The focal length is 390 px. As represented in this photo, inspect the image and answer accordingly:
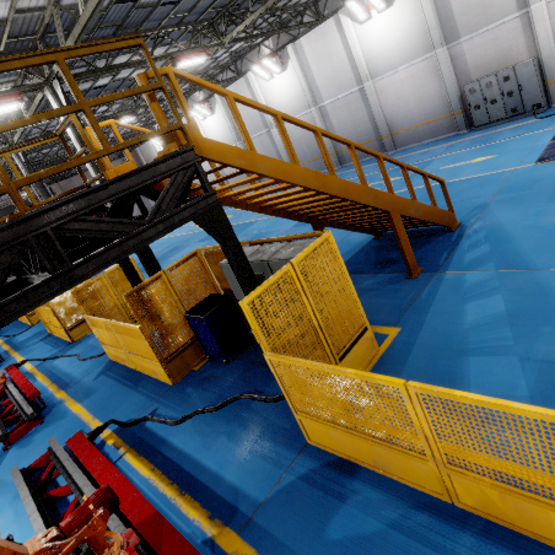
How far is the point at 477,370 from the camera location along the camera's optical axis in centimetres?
547

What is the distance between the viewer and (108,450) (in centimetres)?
750

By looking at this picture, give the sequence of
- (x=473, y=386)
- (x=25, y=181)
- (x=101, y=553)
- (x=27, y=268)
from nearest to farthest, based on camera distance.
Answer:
(x=25, y=181), (x=101, y=553), (x=27, y=268), (x=473, y=386)

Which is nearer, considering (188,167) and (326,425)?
(188,167)

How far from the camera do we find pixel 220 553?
186 inches

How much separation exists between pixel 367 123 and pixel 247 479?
21.0 metres

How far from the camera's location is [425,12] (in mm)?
16981

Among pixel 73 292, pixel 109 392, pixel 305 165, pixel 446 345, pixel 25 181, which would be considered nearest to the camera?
pixel 25 181

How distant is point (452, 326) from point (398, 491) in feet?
9.69

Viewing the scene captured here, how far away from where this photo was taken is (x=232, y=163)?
5.33m

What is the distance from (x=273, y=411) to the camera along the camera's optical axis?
649cm

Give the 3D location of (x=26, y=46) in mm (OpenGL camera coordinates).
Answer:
(-7604, 7030, -11184)

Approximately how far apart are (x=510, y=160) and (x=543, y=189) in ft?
11.5

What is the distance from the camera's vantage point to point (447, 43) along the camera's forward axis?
683 inches

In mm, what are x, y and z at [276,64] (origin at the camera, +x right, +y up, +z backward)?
(-41, 13239, -23161)

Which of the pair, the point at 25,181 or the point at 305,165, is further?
the point at 305,165

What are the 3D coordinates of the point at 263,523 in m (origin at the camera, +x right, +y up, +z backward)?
(-0.17, -2.81, -4.83)

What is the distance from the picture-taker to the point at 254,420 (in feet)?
21.3

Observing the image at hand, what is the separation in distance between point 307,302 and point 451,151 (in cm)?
1433

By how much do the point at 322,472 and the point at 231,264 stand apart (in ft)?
9.23

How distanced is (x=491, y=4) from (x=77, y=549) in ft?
69.6

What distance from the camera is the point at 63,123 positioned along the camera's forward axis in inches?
255

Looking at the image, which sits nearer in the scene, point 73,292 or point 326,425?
point 326,425
